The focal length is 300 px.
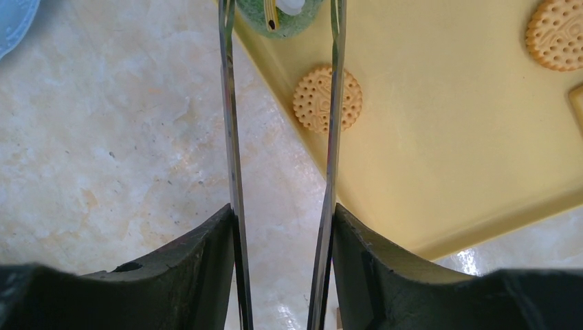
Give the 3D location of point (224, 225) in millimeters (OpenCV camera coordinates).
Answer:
(-26, 23, 114)

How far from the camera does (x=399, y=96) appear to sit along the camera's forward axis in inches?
8.26

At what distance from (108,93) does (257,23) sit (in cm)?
14.6

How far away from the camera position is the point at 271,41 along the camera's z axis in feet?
0.681

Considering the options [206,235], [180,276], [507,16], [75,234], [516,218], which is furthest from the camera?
[75,234]

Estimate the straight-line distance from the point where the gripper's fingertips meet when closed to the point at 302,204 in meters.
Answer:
0.107

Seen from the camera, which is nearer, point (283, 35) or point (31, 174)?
point (283, 35)

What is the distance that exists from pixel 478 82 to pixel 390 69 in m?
0.059

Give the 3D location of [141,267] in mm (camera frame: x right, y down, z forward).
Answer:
(-36, 24, 70)

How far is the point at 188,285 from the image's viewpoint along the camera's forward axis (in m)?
0.073

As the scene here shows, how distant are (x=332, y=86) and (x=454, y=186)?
0.123m

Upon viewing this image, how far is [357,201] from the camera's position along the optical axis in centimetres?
24.3

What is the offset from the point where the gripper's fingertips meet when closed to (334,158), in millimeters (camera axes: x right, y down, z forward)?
(38, -27, 85)

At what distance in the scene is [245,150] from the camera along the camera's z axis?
243 millimetres

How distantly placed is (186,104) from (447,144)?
202mm

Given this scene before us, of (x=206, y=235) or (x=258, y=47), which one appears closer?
(x=206, y=235)

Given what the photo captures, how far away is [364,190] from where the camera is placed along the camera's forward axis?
239 mm

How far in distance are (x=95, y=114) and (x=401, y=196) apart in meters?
0.262

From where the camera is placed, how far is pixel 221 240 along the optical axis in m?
0.108

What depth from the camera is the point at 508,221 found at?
0.229 meters

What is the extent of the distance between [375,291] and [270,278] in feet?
0.765

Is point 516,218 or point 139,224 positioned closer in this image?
point 516,218

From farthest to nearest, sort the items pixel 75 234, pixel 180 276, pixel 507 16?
1. pixel 75 234
2. pixel 507 16
3. pixel 180 276

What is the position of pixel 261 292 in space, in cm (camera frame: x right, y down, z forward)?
(-3.0, 12.6, 29.6)

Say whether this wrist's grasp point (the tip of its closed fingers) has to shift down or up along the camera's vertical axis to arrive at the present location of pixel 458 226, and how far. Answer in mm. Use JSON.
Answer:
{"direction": "down", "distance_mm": 28}

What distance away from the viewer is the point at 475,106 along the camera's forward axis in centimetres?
20.5

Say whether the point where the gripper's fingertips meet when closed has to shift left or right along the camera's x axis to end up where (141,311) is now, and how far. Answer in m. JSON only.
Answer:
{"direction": "left", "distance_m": 0.022}
